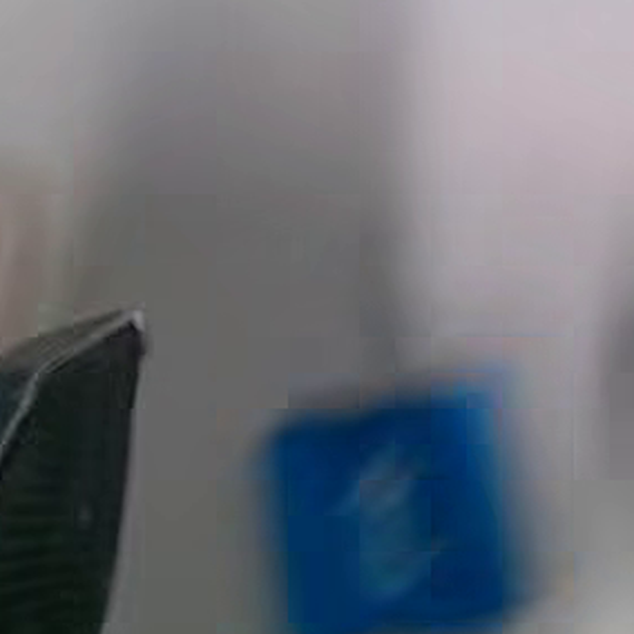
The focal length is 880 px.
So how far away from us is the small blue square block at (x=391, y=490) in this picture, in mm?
Roughly 120 millimeters.

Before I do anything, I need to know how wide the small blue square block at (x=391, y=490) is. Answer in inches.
Maybe 1.2 inches.

